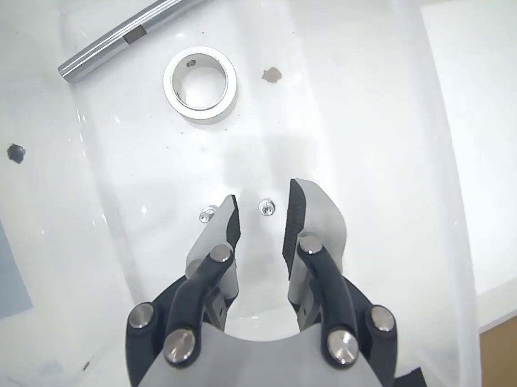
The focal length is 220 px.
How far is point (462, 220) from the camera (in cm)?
17.9
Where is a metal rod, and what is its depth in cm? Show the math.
Position in the image: (153, 20)
Edge pixels: (147, 7), (159, 27)
Size in pixels = √((159 − 147)² + (27 − 7)²) = 23 px
Actual size ≈ 1.5 cm
Distance = focal length × actual size / size in pixels = 220 × 1.5 / 23 = 14.3 cm
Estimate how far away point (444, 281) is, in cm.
18.1
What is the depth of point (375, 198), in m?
0.174
